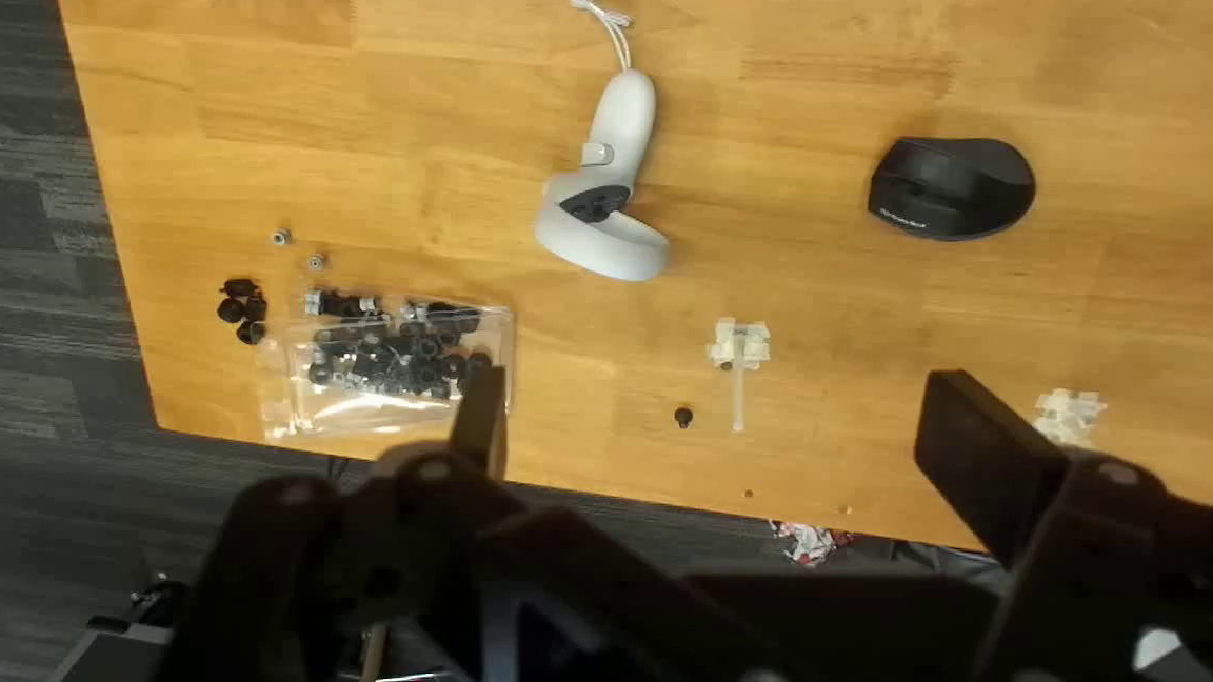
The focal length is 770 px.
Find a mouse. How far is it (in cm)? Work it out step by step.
Location: (951, 185)
Opposite edges: (950, 240), (953, 139)
Size in the image = √((953 - 950)² + (240 - 139)²) = 101 px
True size ≈ 6.5 cm
Distance from the camera = focal length × true size / size in the image = 770 × 6.5 / 101 = 49.6 cm
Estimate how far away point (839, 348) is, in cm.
60.1
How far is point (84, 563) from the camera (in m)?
2.089
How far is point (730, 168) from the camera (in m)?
0.548
